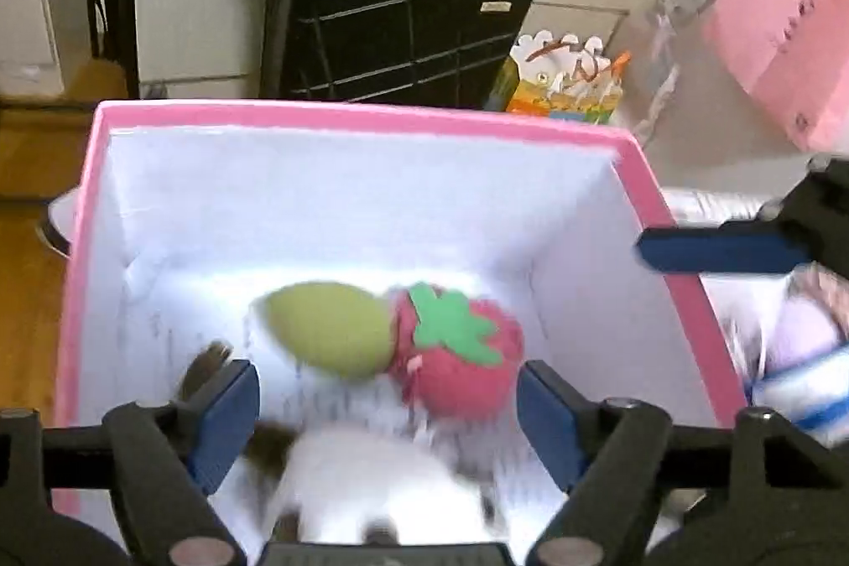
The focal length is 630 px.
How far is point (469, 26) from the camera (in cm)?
81.6
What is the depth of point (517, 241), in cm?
28.6
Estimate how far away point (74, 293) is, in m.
0.15
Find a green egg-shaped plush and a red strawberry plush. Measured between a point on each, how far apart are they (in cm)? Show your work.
Green egg-shaped plush: at (330, 324), depth ~ 24.9 cm
Red strawberry plush: at (463, 369), depth ~ 23.7 cm
Difference in the image plane ~ 5.4 cm
Depth difference = 24.9 - 23.7 = 1.2 cm
Distance = sqrt(difference in the image plane**2 + depth difference**2) = sqrt(5.4**2 + 1.2**2) = 5.5 cm
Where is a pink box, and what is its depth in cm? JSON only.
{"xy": [85, 246], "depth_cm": 15.9}
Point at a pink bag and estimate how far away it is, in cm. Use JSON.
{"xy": [796, 35], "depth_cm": 78.9}
